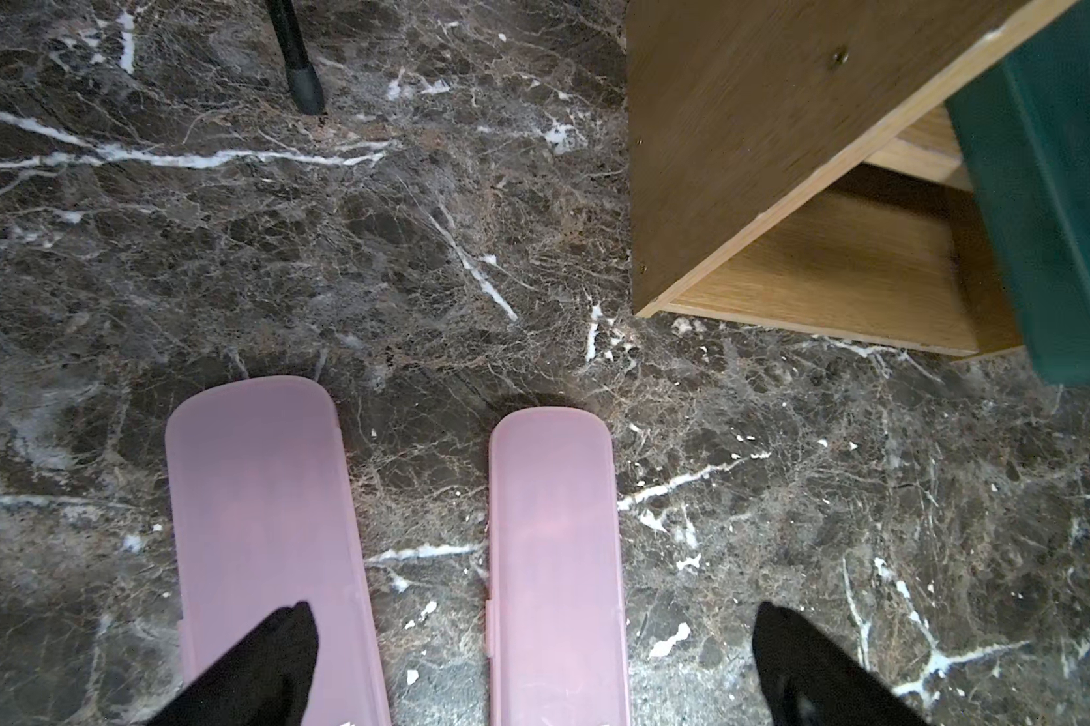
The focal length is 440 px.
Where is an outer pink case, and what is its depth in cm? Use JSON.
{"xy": [555, 620], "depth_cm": 23.3}
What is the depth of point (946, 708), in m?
0.304
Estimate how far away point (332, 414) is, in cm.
23.1
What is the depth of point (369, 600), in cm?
21.7
